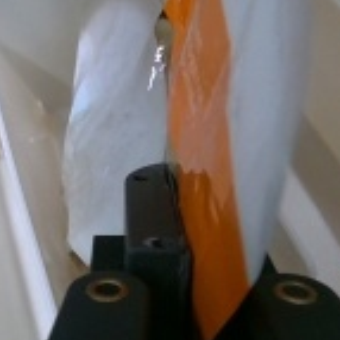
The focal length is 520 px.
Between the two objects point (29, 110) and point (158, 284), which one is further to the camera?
point (29, 110)

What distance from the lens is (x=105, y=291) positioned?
0.073 m

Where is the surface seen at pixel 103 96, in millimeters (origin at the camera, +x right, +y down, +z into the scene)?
(-20, -21, 150)

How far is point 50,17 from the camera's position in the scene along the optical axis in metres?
0.189

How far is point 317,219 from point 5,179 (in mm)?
128

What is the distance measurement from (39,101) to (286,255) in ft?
0.385

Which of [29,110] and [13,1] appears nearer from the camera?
[13,1]

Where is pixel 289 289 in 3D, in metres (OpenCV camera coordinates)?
(0.017, 0.017, 0.075)

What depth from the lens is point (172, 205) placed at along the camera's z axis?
93mm

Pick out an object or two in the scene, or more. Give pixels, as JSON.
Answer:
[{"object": "pouch", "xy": [210, 62]}]

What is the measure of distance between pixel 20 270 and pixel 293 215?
10.6cm

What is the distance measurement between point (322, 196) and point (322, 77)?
4.3cm

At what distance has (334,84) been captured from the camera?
18.5 centimetres

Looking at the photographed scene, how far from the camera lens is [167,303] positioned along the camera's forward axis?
0.080 m

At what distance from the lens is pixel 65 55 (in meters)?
0.205

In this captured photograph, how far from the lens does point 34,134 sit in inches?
7.43

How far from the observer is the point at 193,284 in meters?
0.081

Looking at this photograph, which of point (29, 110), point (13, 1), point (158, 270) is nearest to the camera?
point (158, 270)
